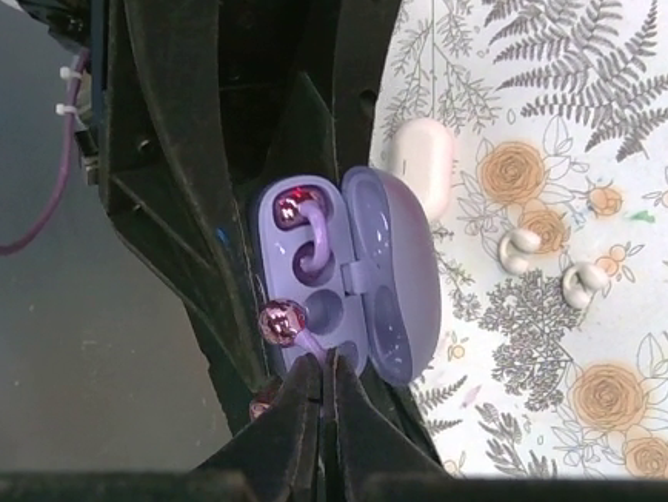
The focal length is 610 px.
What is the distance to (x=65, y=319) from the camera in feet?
1.575

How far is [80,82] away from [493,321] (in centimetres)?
37.5

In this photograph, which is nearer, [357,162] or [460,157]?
[357,162]

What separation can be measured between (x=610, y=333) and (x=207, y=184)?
11.16 inches

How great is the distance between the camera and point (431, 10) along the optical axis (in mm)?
409

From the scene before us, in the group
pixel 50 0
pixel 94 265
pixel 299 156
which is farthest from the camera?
pixel 94 265

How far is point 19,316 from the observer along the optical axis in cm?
49.5

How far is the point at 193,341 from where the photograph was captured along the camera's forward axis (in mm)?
441

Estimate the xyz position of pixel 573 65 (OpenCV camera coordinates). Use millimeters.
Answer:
(147, -113, 377)

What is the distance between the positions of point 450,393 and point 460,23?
0.783 ft

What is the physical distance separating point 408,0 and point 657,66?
0.530 ft

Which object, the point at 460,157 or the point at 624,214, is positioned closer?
the point at 624,214

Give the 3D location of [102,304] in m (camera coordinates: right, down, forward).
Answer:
(-0.182, 0.042, 0.470)

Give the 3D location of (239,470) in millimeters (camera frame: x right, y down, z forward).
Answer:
(-12, 29, 77)

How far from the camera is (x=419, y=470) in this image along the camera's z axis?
0.078 meters

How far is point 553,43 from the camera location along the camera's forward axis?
0.382 meters

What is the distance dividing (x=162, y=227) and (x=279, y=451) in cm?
11.4

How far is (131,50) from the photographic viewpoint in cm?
15.3

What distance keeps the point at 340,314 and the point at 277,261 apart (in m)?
0.023

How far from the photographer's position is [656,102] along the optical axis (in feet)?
1.182

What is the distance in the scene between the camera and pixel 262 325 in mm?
166

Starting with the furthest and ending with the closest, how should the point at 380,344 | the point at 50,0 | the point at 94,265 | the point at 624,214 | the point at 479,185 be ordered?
the point at 94,265 > the point at 479,185 > the point at 624,214 > the point at 50,0 > the point at 380,344

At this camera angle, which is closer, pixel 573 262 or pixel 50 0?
pixel 50 0
